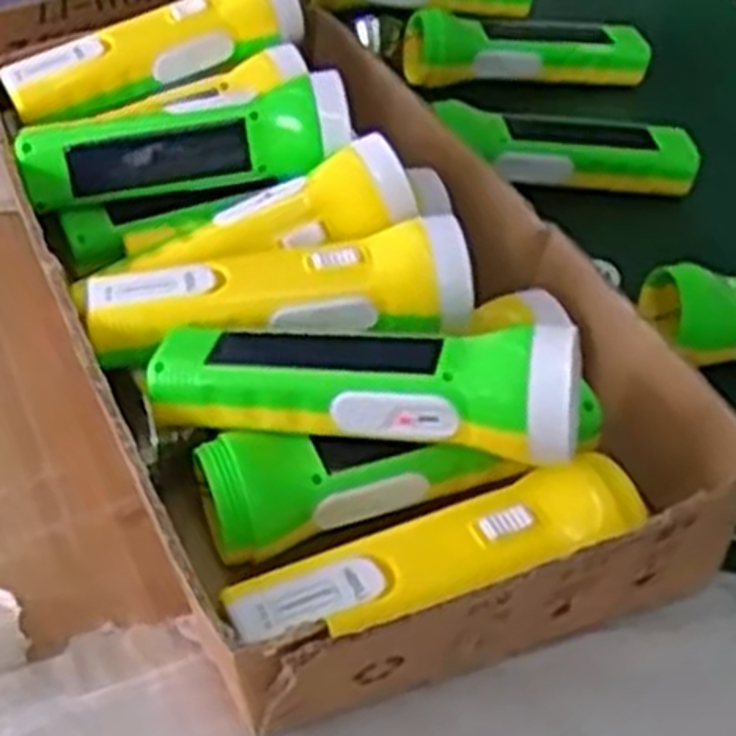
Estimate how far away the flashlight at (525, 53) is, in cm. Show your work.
Endpoints: (400, 48), (651, 48)
Actual span ~ 17.0 cm
Span in the image = 651 - 400 = 251 px
Focal length ~ 1170 px
Depth = focal length * actual span / span in the image = 1170 * 17.0 / 251 = 79.2 cm
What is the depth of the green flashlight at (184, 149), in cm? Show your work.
Endpoints: (19, 177), (348, 115)
Actual span ~ 17.0 cm
Span in the image = sqrt((348 - 19)**2 + (177 - 115)**2) = 335 px
Depth = focal length * actual span / span in the image = 1170 * 17.0 / 335 = 59.4 cm
